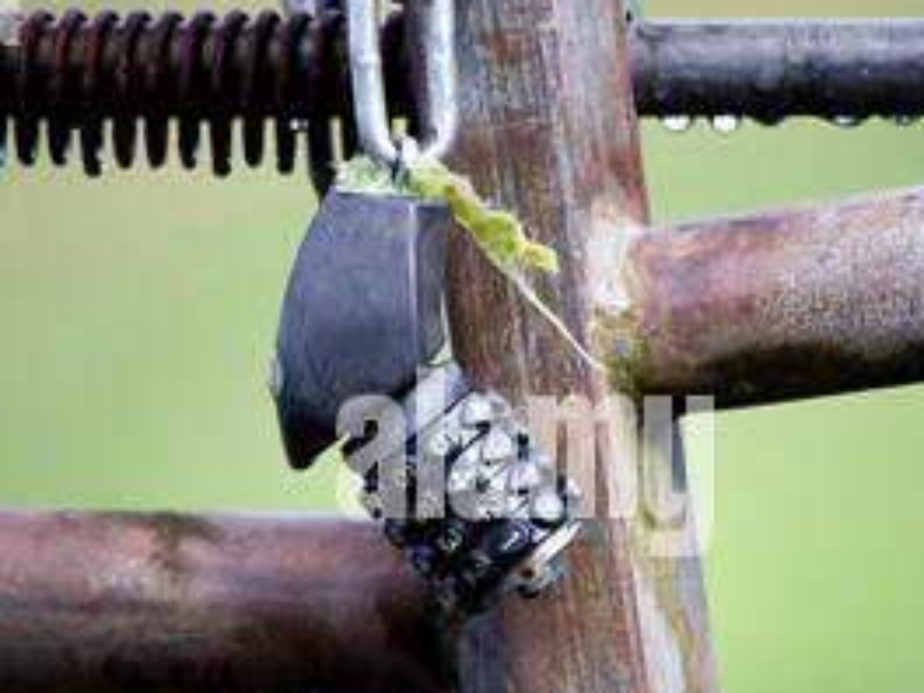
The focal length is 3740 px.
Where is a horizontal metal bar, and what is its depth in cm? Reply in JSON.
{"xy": [810, 68], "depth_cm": 93.0}
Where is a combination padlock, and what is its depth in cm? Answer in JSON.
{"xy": [411, 404], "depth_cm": 78.4}
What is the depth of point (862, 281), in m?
0.822
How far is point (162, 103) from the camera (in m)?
0.899
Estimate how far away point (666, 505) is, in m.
0.859
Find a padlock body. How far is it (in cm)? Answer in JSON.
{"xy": [358, 313], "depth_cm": 78.1}
